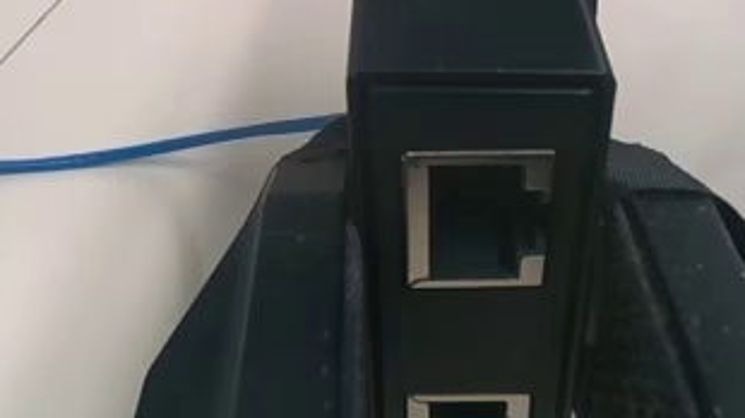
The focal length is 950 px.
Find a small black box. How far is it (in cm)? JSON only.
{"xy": [477, 193], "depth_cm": 7.4}
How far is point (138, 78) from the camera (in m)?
0.412
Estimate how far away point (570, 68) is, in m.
0.070
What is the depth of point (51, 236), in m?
0.328
